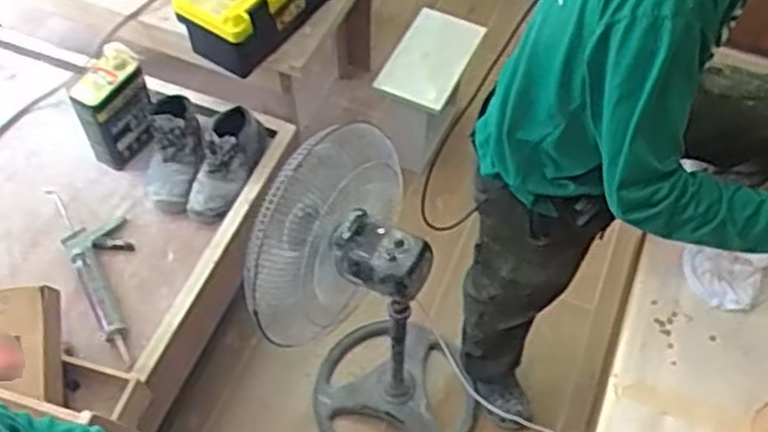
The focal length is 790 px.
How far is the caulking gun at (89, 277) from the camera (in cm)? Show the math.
Opposite edges: (46, 188), (127, 366)
True size parallel to the image plane ≈ 40.7 cm
Size in the image = √((127 - 46)² + (366 - 188)²) = 196 px
Distance = focal length × true size / size in the image = 790 × 40.7 / 196 = 164.0 cm
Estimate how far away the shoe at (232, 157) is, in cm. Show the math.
Opposite edges: (251, 112), (191, 218)
True size parallel to the image plane ≈ 26.7 cm
Size in the image = √((251 - 191)² + (218 - 112)²) = 122 px
Distance = focal length × true size / size in the image = 790 × 26.7 / 122 = 172.9 cm
